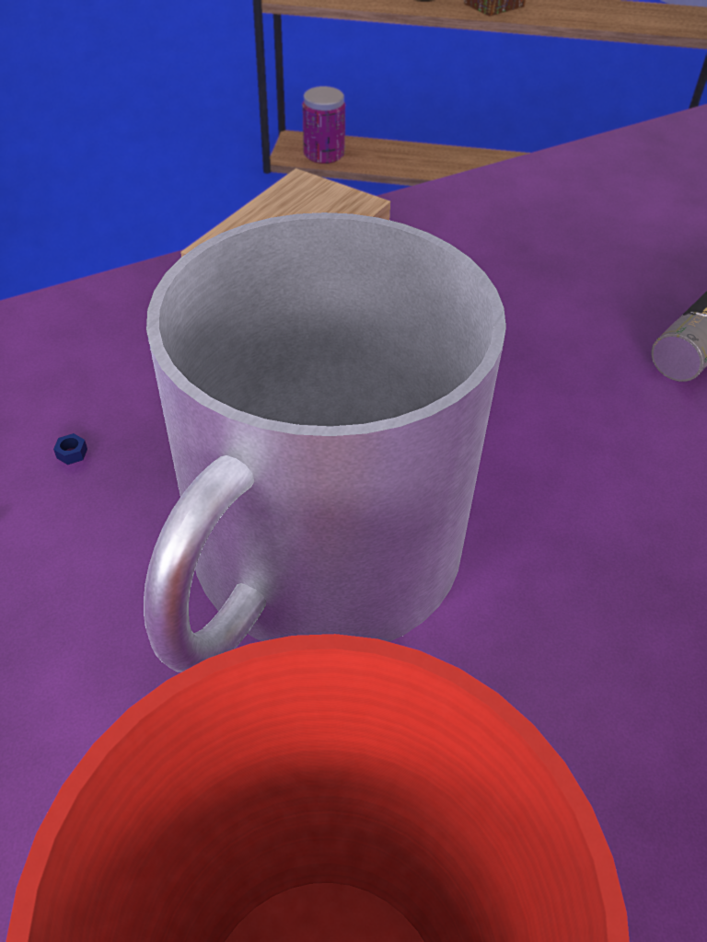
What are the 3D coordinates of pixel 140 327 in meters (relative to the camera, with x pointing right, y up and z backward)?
(-0.089, 0.060, -0.350)

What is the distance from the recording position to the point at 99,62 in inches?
84.44

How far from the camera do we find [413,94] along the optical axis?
2.062 m

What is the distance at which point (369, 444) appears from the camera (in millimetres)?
185

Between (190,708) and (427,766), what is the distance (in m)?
0.048

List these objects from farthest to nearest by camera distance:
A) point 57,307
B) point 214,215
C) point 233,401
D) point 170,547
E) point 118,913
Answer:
point 214,215
point 57,307
point 233,401
point 170,547
point 118,913

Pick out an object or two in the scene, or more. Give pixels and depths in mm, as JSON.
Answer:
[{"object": "nut", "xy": [67, 444], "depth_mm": 302}]

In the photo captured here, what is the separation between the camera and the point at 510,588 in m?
0.268

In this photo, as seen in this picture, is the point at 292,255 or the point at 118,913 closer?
the point at 118,913

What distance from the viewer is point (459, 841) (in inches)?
6.53

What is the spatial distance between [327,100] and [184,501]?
169.7 centimetres

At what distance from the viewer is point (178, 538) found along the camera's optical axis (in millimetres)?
181

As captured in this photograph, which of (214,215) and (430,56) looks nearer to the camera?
(214,215)

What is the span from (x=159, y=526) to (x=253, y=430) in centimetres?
11.0

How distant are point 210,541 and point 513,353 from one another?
168mm

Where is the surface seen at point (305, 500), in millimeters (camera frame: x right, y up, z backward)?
(-11, -7, -198)

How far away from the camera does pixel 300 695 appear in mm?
155

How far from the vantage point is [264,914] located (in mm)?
199
